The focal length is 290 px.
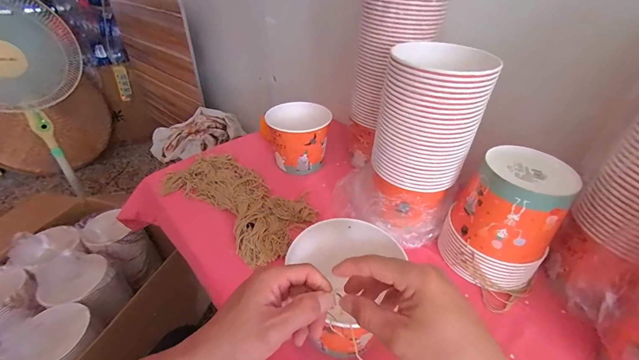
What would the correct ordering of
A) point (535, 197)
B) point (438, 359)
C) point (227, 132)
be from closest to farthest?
point (438, 359), point (535, 197), point (227, 132)

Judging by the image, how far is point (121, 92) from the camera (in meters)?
2.078

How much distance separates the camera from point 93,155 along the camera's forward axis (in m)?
2.160

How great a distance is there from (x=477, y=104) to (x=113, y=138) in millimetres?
2570

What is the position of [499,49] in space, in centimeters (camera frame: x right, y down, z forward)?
(36.3, -26.2, 59.3)

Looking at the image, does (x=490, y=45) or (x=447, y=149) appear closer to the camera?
(x=447, y=149)

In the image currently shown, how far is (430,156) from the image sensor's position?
517mm

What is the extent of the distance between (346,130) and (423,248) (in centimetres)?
36.8

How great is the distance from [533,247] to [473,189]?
12.1 centimetres

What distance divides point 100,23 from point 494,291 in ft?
8.649

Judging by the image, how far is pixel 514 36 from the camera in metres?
0.571

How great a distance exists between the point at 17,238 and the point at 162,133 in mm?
639

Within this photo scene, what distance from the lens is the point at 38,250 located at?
0.885 meters

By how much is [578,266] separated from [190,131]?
1.324 meters

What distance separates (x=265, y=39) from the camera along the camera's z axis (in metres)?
1.538

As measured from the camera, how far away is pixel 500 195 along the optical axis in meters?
0.441

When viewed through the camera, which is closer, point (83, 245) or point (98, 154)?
point (83, 245)

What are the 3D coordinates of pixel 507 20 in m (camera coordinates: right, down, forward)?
(0.360, -0.305, 0.563)

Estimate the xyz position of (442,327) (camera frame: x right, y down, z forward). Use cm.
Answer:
(9.3, 11.2, 22.4)

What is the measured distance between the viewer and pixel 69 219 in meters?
1.126

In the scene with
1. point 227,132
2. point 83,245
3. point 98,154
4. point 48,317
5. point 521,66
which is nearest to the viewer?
point 521,66

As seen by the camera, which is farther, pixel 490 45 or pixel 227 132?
pixel 227 132

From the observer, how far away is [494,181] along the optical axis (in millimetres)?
450
